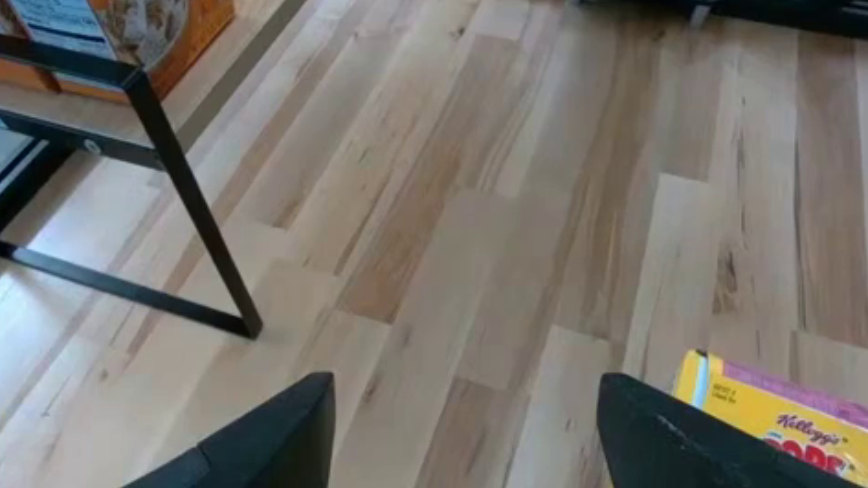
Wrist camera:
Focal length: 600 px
What distance is the yellow box at pixel (854, 441) from the robot's fingertips (millimeters)? Leave out the unit.
147

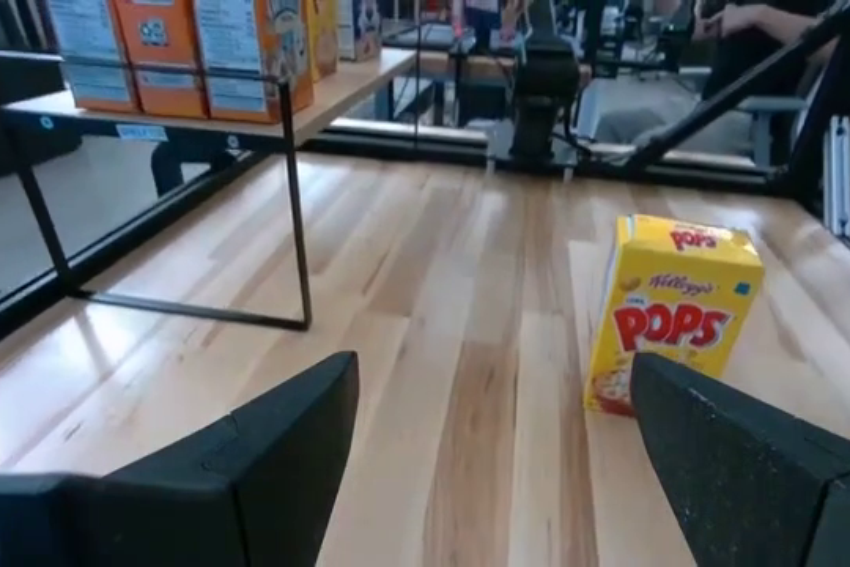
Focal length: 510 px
What distance is the yellow box at pixel (323, 37) from the robot's fingertips (millimeters)? Leave out the unit.
443

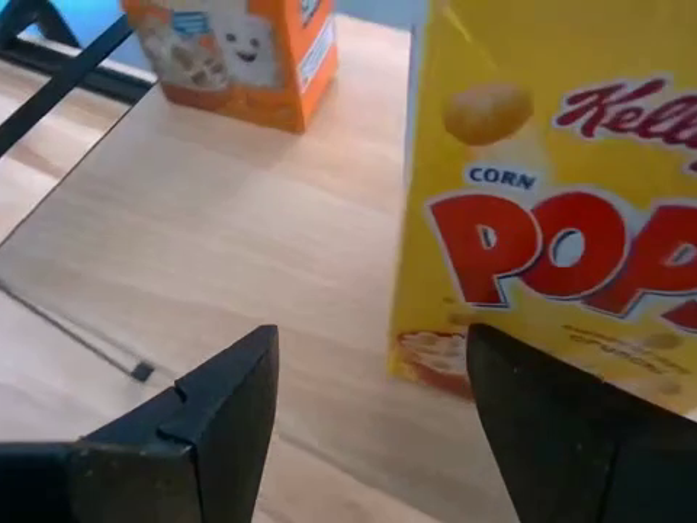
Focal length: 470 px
What distance is the box at pixel (243, 55) from the robot's fingertips (millimeters)? Leave out the unit.
125

